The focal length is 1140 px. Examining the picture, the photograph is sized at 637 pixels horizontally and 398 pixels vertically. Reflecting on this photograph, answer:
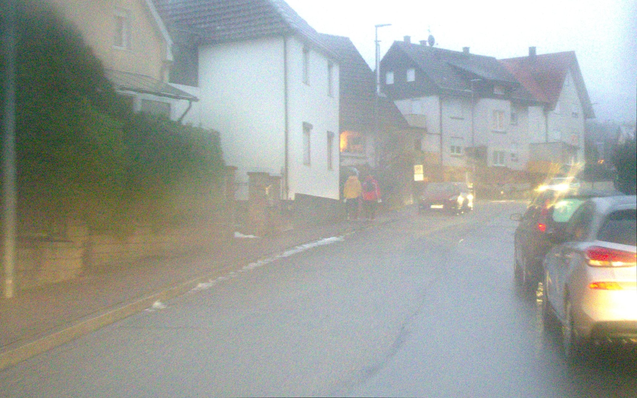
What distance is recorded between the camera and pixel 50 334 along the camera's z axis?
34.2 ft

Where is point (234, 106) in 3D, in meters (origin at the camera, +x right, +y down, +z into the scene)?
(-2.56, -2.74, 35.61)

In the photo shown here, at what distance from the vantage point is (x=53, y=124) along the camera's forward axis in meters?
14.8

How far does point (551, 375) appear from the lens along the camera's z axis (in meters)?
9.22

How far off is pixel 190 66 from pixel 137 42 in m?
2.57

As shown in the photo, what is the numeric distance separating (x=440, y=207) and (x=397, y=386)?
4079 centimetres

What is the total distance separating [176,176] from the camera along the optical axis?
803 inches

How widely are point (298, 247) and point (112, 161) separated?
1088 cm

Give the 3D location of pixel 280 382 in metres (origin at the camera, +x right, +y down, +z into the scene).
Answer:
(-0.28, 1.45, 8.81)

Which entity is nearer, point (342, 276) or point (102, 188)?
point (102, 188)

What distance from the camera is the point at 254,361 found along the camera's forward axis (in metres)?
9.80

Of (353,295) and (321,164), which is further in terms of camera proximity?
(321,164)

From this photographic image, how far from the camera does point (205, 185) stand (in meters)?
22.1

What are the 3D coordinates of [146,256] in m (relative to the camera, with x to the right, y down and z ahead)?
(-2.92, 1.05, 19.53)

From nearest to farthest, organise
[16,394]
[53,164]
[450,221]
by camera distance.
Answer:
[16,394], [53,164], [450,221]

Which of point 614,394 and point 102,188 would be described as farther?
point 102,188

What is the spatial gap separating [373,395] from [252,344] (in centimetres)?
263

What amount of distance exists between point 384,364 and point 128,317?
3.61 m

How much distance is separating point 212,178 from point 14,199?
9976 mm

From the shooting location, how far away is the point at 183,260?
1907 cm

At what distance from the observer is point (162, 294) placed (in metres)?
14.1

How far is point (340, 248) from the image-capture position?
84.7 feet

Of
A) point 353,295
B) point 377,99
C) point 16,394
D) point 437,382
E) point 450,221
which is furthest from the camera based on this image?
point 377,99
